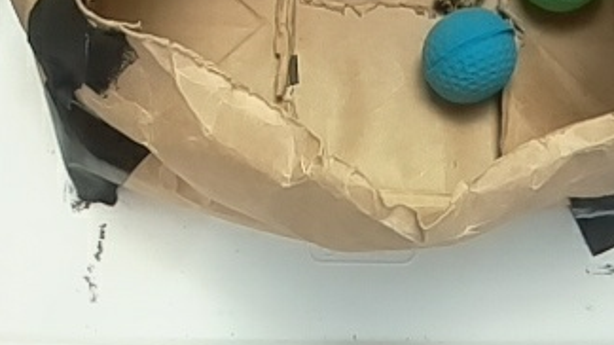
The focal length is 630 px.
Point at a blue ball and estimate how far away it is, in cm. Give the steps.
Pixel: (470, 54)
Opposite edges: (469, 8), (469, 103)
Size in pixels = 103 - 8 = 95 px
Physical size ≈ 3.9 cm
Distance = focal length × physical size / size in pixels = 630 × 3.9 / 95 = 25.9 cm
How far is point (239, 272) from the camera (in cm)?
27.8
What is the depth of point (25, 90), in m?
0.288
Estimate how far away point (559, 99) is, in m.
0.279
